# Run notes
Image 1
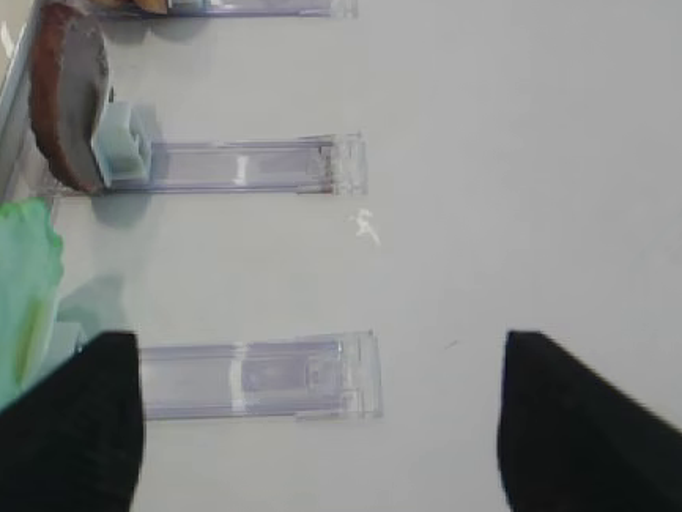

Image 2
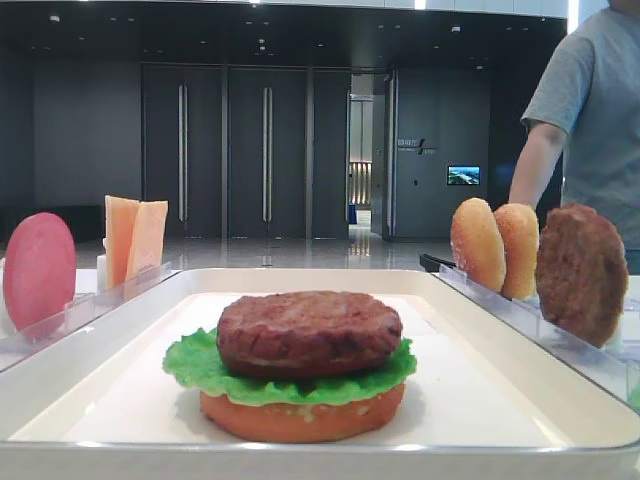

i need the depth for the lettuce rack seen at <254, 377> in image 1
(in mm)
350 mm

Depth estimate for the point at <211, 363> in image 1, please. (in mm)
354 mm

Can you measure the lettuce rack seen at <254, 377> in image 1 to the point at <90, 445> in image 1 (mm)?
254 mm

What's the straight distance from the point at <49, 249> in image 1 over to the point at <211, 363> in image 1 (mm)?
88 mm

